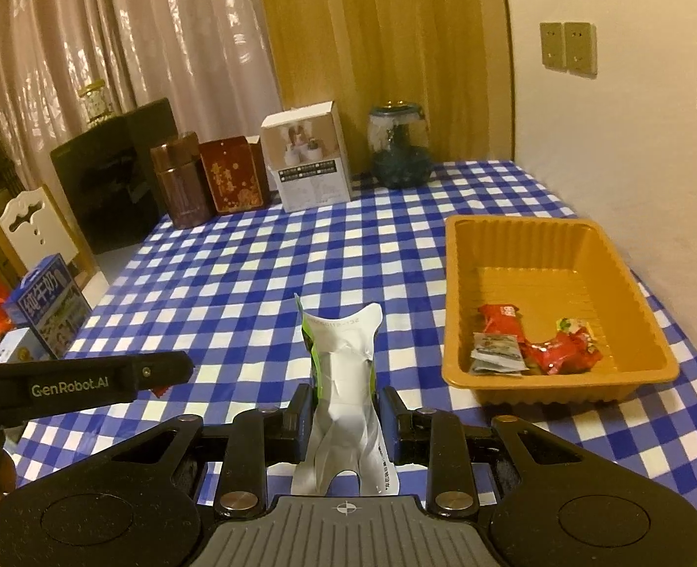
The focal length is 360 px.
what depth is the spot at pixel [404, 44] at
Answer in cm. approx. 63.3 cm
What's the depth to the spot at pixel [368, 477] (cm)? approx. 11.7 cm
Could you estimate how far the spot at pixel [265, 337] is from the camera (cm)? approx. 42.8 cm
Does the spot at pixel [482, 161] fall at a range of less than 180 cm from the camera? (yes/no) yes
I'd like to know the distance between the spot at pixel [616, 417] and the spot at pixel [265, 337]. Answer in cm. approx. 39.0 cm
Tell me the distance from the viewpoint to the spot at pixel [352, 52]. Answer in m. approx. 0.645 m
